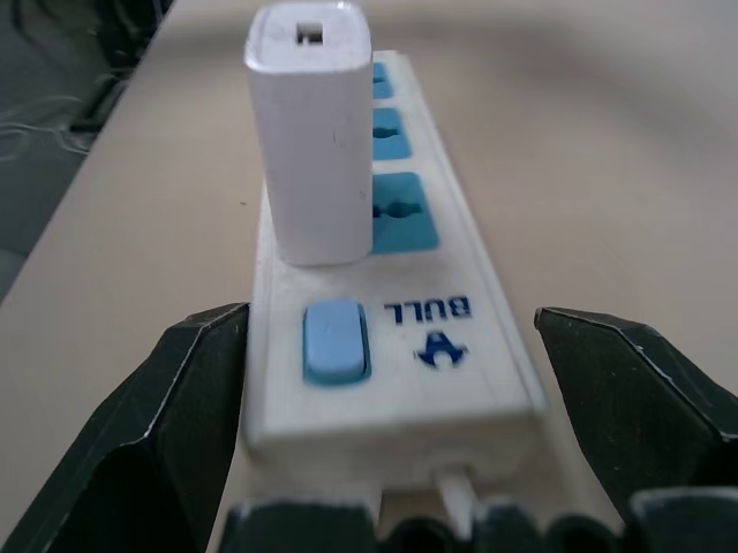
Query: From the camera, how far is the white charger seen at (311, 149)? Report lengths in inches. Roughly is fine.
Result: 4
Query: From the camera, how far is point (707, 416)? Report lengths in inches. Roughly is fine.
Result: 2
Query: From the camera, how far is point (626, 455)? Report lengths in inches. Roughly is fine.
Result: 3
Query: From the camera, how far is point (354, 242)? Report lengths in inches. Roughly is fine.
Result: 4
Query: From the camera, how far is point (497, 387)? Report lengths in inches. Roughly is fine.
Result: 3
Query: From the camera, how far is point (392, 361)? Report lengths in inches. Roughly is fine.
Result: 4
